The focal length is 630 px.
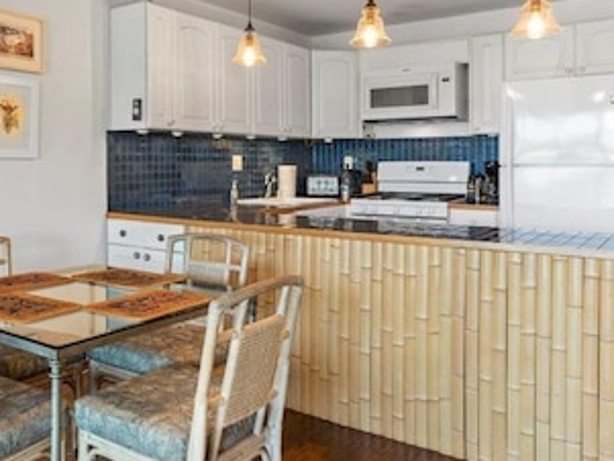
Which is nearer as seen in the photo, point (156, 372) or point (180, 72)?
point (156, 372)

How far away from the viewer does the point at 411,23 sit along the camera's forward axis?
5.20m

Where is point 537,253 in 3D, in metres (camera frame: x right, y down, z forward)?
(0.83, 0.07, 2.54)

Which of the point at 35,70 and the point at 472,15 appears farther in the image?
the point at 472,15

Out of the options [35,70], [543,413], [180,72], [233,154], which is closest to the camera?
[543,413]

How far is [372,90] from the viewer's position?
5.07 metres

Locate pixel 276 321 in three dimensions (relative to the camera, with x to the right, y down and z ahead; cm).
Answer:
(-9, 24, 173)

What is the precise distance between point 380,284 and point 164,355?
1025mm

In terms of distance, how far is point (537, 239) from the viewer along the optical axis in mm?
2665

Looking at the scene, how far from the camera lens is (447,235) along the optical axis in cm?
273

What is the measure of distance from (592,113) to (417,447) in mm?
2445

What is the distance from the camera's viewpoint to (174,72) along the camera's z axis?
3.69m

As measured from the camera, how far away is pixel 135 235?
3.50m

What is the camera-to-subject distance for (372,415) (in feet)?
9.55

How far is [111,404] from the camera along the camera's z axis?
70.6 inches

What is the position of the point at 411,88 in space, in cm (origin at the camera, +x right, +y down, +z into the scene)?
(75, -108, 489)

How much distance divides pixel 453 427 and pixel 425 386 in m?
0.18

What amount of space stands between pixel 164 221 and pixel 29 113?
36.4 inches

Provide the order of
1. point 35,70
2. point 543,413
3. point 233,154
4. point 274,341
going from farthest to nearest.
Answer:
1. point 233,154
2. point 35,70
3. point 543,413
4. point 274,341

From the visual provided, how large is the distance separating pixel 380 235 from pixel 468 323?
48cm

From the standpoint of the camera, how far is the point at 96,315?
6.08 feet

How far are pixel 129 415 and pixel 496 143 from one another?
4.07 meters

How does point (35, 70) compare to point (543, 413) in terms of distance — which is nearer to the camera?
point (543, 413)
